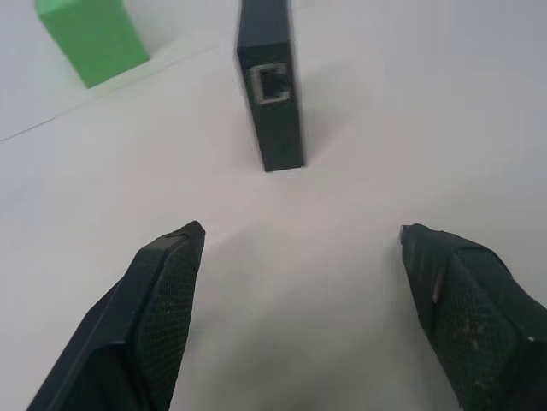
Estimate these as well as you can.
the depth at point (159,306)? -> 67 mm
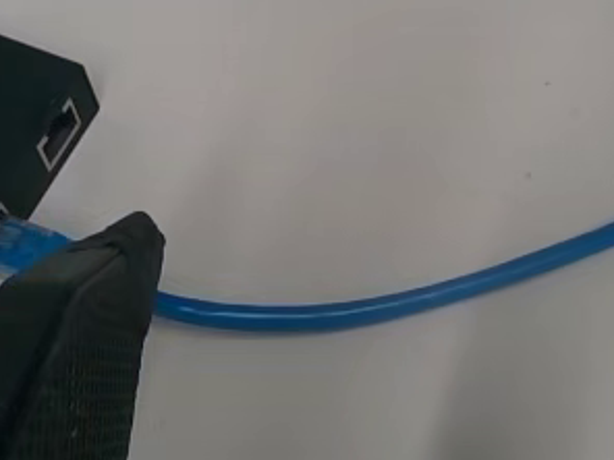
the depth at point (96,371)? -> 80 mm
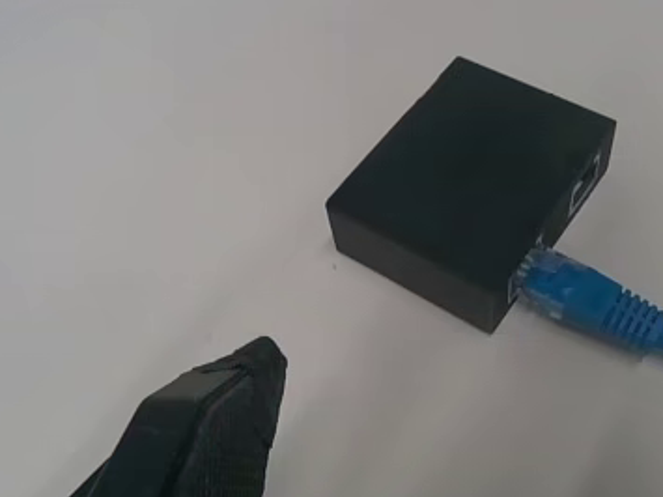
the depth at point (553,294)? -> 156 mm
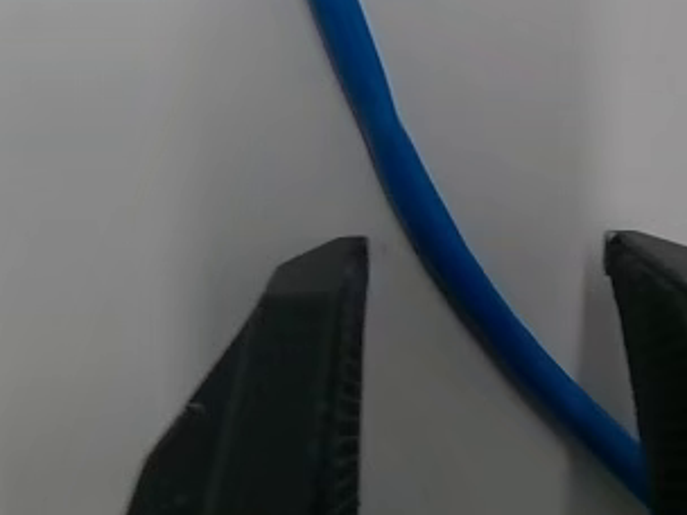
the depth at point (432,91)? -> 102 mm
